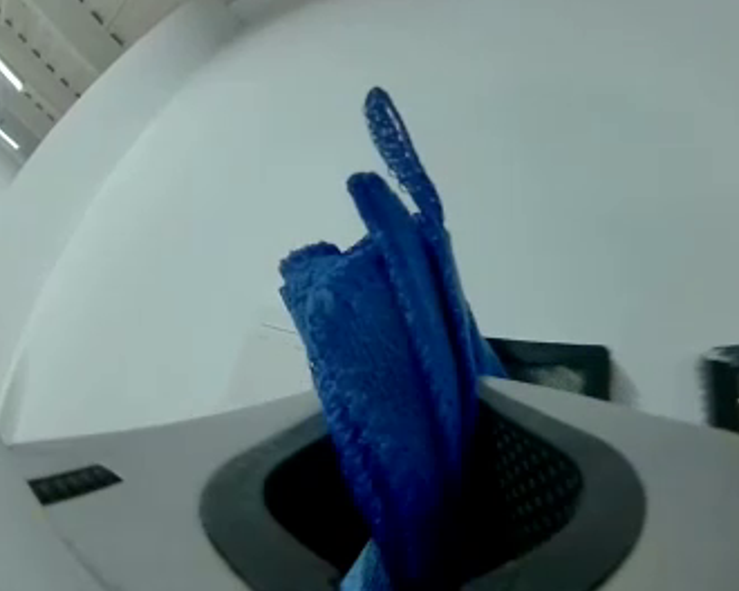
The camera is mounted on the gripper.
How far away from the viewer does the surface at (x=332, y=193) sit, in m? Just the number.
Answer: 0.255
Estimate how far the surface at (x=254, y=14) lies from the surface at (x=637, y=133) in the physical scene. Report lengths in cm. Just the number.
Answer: 170.0
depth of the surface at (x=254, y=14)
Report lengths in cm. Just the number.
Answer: 118.3
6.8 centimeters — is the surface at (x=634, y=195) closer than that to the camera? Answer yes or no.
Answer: no
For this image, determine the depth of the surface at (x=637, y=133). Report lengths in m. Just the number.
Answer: 0.129
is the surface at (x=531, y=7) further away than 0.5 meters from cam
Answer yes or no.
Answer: no
